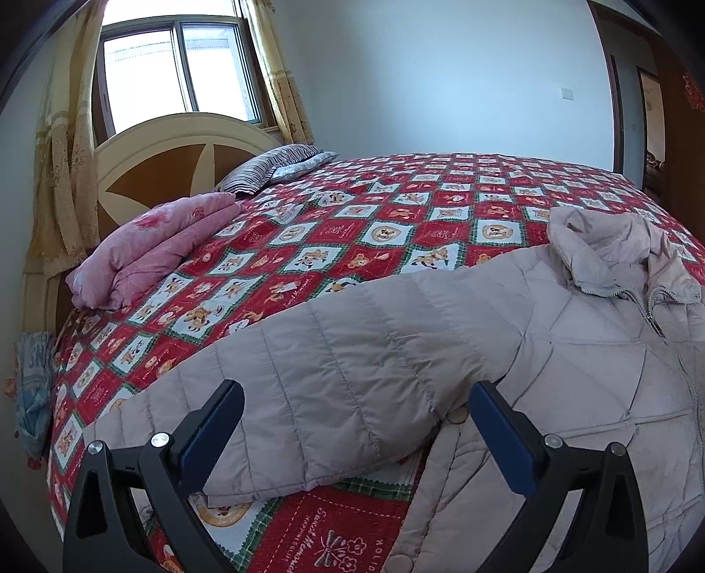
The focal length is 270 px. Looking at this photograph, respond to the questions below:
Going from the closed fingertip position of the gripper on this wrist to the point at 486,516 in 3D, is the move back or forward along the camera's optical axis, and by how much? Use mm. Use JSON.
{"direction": "back", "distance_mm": 32}

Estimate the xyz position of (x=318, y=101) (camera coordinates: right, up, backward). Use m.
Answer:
(-0.320, 1.766, -1.876)

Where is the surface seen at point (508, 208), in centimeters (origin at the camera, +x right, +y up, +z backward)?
(30.3, 18.8, -45.1)

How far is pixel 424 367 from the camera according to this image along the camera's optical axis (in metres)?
0.185

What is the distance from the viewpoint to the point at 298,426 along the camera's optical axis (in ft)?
0.586

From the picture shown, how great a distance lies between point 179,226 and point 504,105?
2.166m

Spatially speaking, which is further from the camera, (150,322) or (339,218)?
(339,218)

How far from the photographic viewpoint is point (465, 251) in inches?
14.33

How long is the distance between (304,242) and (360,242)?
0.109 m

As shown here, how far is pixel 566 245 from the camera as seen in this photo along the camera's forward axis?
0.227 m

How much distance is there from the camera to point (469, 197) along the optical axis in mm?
545

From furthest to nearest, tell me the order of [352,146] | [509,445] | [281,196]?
[352,146] → [281,196] → [509,445]

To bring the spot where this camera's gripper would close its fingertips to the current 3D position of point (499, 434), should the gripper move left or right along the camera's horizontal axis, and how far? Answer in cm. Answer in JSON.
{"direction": "right", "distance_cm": 4.9}

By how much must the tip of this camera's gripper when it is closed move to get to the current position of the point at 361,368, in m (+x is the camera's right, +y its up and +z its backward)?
(0.005, -0.013, -0.067)

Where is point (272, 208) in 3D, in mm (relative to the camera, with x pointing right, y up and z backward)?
(-251, 288, -761)

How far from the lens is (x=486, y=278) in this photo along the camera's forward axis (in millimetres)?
252

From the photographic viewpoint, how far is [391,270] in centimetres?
37.1

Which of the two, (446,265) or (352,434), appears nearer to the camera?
(352,434)

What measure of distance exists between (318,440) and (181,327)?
0.294m

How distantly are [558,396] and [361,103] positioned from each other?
2374mm

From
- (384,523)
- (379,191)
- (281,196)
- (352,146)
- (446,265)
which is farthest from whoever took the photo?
(352,146)

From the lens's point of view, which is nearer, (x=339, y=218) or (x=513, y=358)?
(x=513, y=358)

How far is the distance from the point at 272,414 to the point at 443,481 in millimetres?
131

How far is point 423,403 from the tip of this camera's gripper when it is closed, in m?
0.066

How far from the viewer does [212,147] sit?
109.5cm

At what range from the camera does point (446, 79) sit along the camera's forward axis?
1430 millimetres

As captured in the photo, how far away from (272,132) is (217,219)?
4.016 ft
